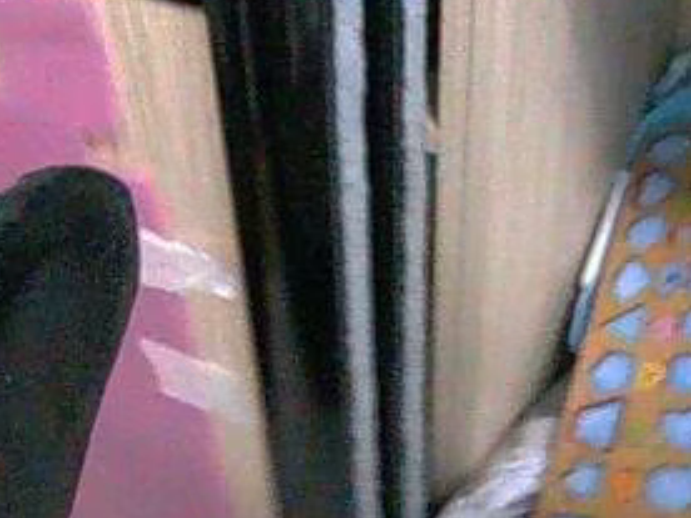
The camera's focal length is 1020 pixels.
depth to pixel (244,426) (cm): 43
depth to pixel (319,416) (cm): 39
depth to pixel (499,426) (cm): 60
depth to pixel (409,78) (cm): 31
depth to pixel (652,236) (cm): 64
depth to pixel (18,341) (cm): 7
